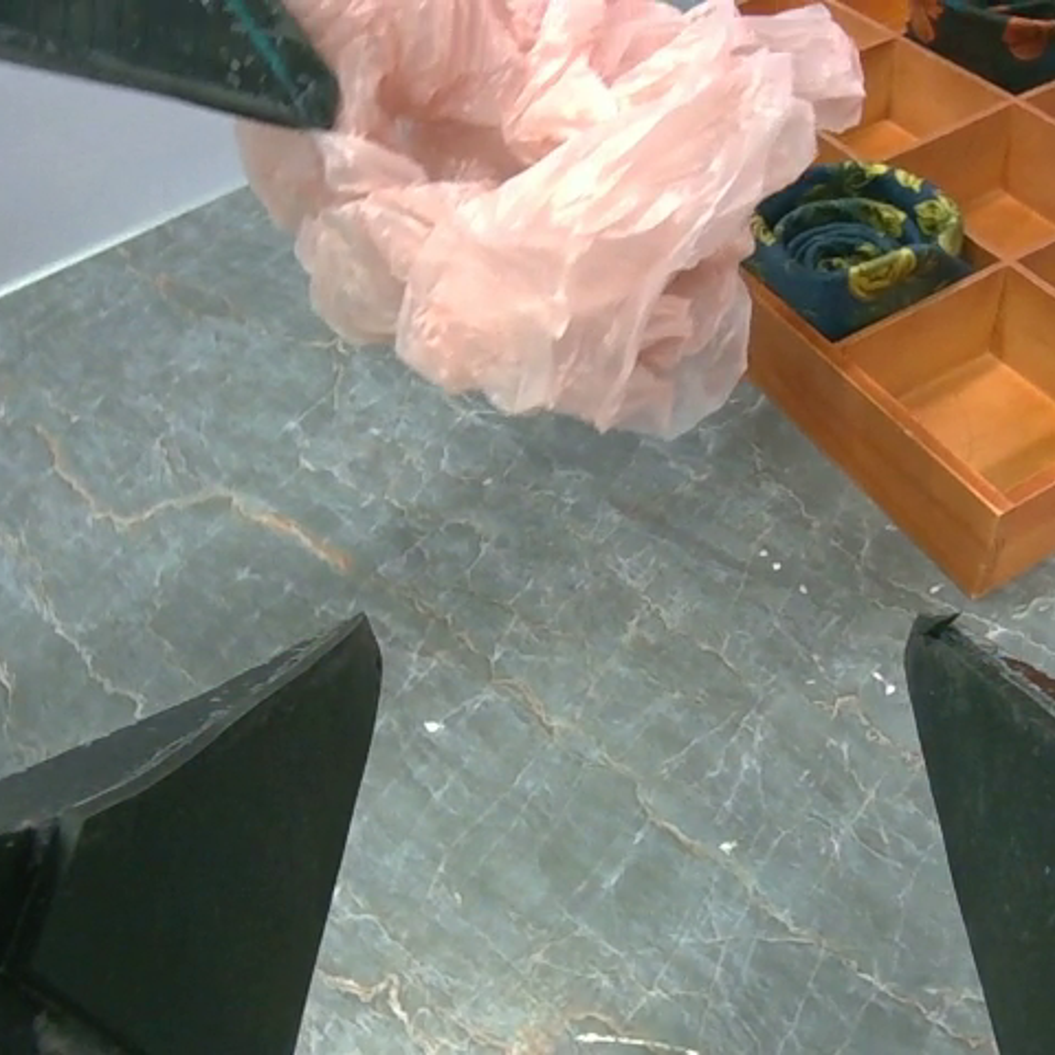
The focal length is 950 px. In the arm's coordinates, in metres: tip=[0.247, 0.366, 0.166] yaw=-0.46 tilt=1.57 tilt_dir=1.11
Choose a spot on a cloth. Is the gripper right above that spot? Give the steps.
Cloth: at (858, 231)
Going straight down, the gripper lands at: (690, 935)
Gap right in the image: about 0.077 m
Gap up in the image: about 0.258 m
Image right, in the arm's axes = (cos(yaw), sin(yaw)) = (cos(-0.46), sin(-0.46)) = (0.896, -0.444)
Image up, in the arm's axes = (-sin(yaw), cos(yaw)) = (0.444, 0.896)
Move = gap right * image right + gap up * image up = 0.077 * (0.896, -0.444) + 0.258 * (0.444, 0.896) = (0.184, 0.197) m
New position = tip + move = (0.247, 0.366) + (0.184, 0.197) = (0.431, 0.563) m
Distance to move = sqrt(0.184^2 + 0.197^2) = 0.270 m
Lined up (within 0.02 m)? 0.270 >= 0.02, so no
